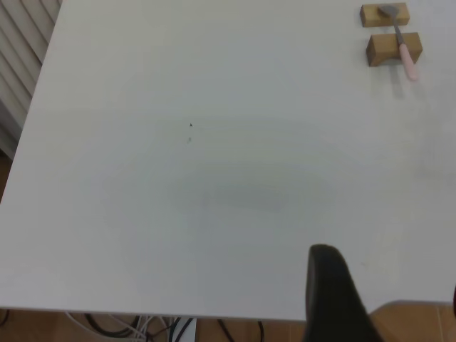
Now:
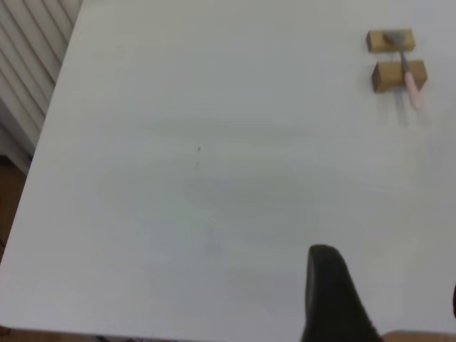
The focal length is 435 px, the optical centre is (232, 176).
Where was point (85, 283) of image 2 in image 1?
[75, 261]
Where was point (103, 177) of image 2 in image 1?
[92, 155]
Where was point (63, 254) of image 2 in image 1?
[51, 232]
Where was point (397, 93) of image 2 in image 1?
[392, 66]
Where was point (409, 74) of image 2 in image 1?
[404, 46]
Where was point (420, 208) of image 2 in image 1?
[416, 180]
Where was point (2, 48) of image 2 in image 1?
out of view
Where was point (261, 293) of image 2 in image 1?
[256, 268]
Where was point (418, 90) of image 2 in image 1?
[413, 62]
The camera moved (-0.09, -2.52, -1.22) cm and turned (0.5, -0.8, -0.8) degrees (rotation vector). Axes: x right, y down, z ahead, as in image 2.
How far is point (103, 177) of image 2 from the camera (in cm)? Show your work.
Match in image 1: (92, 155)
Lens distortion: small
With the camera's turn undone = (92, 155) rotated by (-0.5, 0.8, 0.8) degrees = (99, 157)
Disparity in y = 157 - 177 = -20 px
Pixels from centre = 157 - 176 = -19 px
Depth = (focal length · move down - pixels from centre · move ahead) / disparity = (435 · (-2.52) - (-19) · (-1.22)) / (-20) = (-1096.2 - 23.18) / (-20) = -1119.38 / (-20) = 56.0 cm
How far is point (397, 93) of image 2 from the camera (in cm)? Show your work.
Match in image 1: (392, 66)
Lens distortion: small
With the camera's turn undone = (392, 66) rotated by (-0.5, 0.8, 0.8) degrees = (400, 72)
Disparity in y = 72 - 93 = -21 px
Pixels from centre = 72 - 176 = -104 px
Depth = (focal length · move down - pixels from centre · move ahead) / disparity = (435 · (-2.52) - (-104) · (-1.22)) / (-21) = (-1096.2 - 126.88) / (-21) = -1223.08 / (-21) = 58.2 cm
